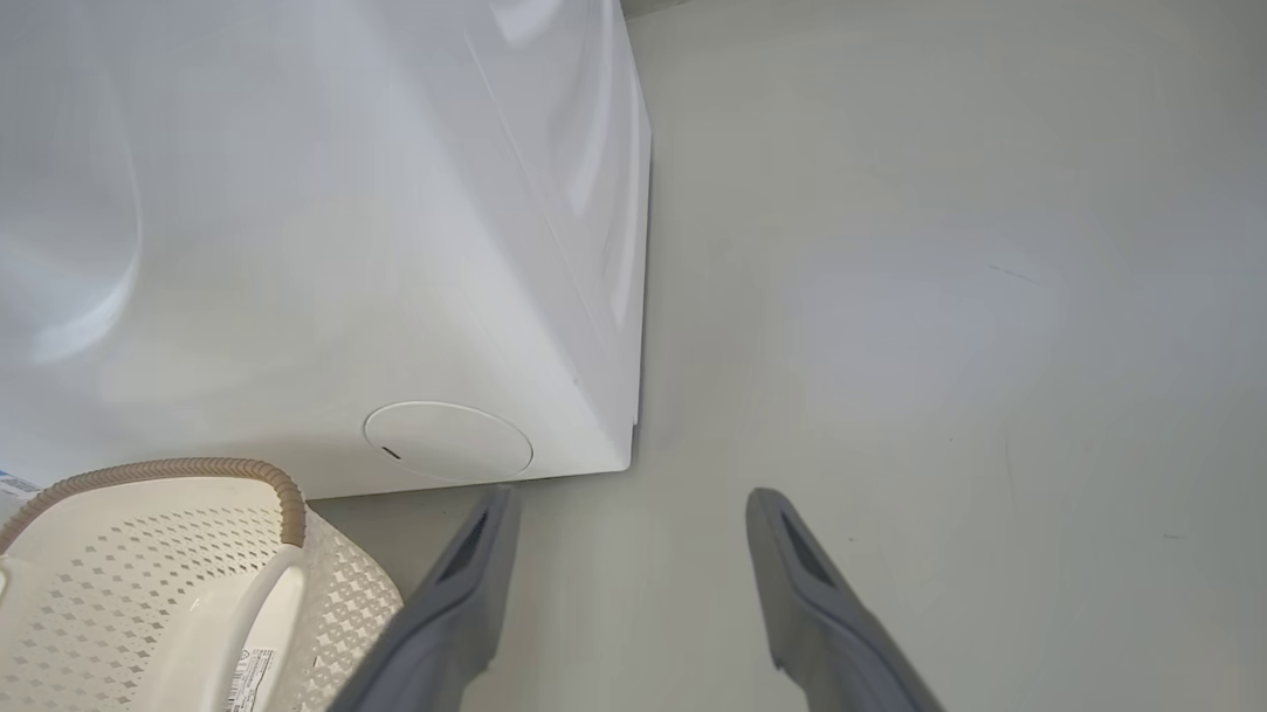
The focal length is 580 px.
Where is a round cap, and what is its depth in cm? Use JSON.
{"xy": [447, 441], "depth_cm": 37.5}
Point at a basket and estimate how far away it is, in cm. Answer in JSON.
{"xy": [101, 623], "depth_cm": 42.8}
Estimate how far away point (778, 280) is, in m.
0.47
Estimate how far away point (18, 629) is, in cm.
38.1
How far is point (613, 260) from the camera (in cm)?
41.4
